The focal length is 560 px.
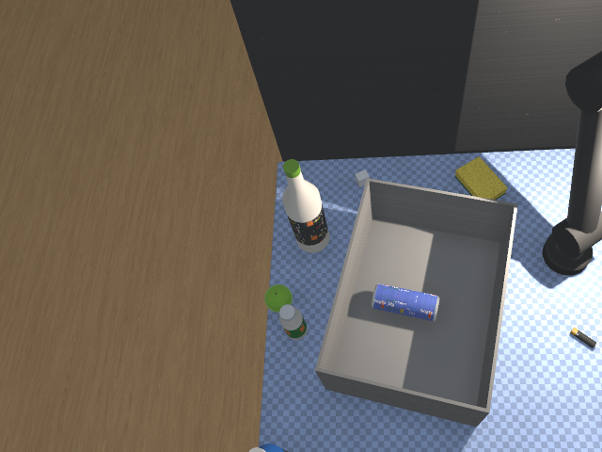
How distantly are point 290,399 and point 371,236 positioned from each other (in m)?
0.393

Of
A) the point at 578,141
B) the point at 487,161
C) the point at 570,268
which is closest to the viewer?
the point at 578,141

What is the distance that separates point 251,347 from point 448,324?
1.139 meters

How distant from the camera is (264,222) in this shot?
2384 mm

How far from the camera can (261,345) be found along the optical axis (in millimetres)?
2146

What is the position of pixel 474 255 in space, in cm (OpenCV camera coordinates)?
(37.8, 6.5, 121.1)

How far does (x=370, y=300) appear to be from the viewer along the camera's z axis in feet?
3.942

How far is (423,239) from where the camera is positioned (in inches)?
49.07

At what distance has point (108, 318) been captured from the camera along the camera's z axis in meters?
2.294

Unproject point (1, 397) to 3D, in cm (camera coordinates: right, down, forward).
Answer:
(-113.3, 65.1, 221.4)

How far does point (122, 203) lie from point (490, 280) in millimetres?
1813

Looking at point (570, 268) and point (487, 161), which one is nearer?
point (570, 268)

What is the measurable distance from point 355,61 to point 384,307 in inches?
20.28

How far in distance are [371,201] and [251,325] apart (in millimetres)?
1120

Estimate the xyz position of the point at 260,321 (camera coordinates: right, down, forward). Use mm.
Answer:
(-157, 368, 2190)

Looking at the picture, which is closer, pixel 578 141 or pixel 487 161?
pixel 578 141

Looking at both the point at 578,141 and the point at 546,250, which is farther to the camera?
the point at 546,250

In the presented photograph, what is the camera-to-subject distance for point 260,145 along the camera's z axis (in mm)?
2569

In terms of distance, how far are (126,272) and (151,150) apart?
23.86 inches

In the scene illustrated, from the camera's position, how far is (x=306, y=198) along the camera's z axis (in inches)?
43.02

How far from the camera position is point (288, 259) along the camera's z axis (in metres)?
1.279

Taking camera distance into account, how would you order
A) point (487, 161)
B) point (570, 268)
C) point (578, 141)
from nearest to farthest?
point (578, 141)
point (570, 268)
point (487, 161)

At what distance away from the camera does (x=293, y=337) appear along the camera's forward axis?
117.6 centimetres
